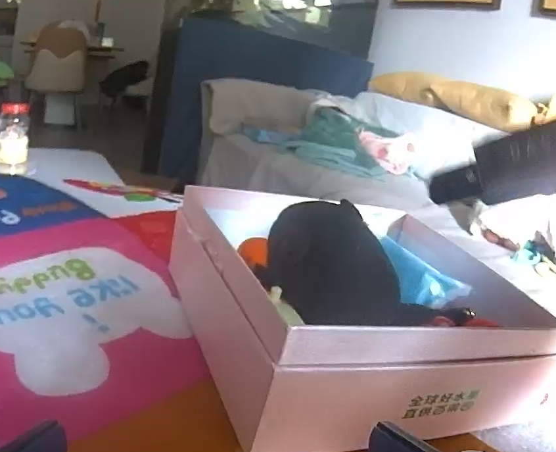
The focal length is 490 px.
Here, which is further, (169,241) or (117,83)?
(117,83)

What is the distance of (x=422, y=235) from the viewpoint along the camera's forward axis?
0.374 metres

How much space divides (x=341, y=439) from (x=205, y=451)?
0.060 m

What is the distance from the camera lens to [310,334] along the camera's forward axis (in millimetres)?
175

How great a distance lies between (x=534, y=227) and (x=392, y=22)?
5.224ft

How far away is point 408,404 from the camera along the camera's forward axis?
0.204 m

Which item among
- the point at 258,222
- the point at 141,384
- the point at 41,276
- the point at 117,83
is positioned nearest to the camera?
the point at 141,384

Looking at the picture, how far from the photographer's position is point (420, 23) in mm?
2085

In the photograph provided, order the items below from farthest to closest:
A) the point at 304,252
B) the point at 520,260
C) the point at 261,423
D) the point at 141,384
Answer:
the point at 520,260 > the point at 304,252 > the point at 141,384 > the point at 261,423

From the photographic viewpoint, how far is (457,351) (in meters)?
0.206

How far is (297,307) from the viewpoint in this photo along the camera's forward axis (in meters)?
0.244

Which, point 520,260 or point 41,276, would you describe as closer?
point 41,276

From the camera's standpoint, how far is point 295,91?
2041 mm

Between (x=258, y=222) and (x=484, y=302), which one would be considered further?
(x=258, y=222)

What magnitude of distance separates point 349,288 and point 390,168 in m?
1.377

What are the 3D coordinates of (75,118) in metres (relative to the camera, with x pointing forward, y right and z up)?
(3.821, -1.650, 0.952)

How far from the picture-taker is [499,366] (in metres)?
0.226

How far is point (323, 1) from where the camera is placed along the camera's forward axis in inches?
92.89

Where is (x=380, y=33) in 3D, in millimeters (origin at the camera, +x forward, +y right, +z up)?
(2332, 535, 980)

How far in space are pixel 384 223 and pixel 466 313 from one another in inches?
5.29

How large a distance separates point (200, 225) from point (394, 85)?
1.873 m

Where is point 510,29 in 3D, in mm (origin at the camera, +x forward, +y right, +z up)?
(1645, 907, 780)

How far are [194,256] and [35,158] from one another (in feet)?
3.299
